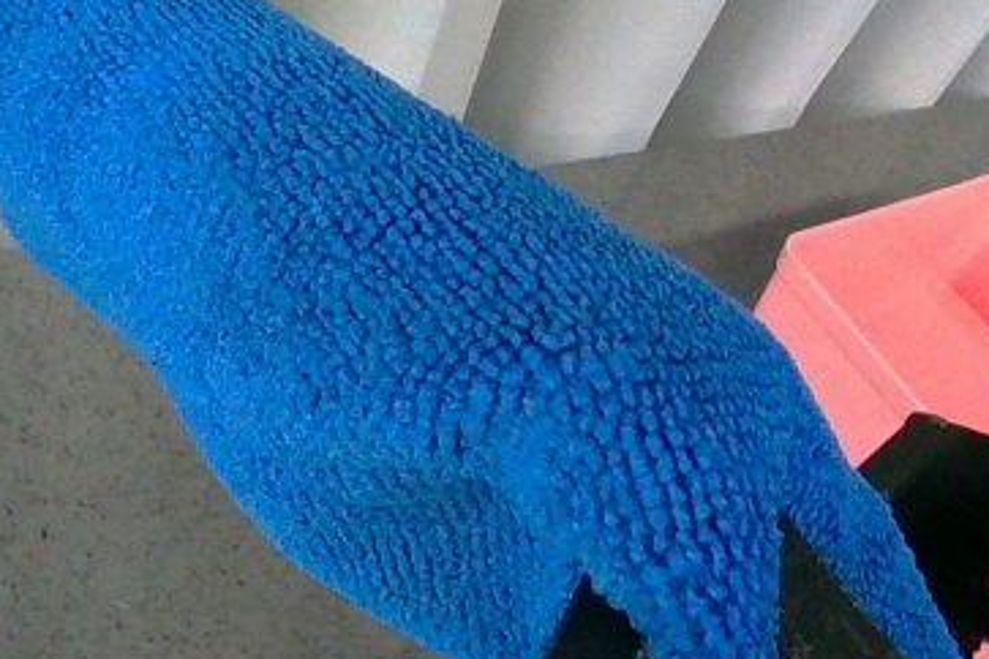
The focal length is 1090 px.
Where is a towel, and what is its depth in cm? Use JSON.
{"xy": [344, 311], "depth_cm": 10.2}
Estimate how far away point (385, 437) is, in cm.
9.5
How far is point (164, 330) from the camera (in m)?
0.118
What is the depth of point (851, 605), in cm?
8.0
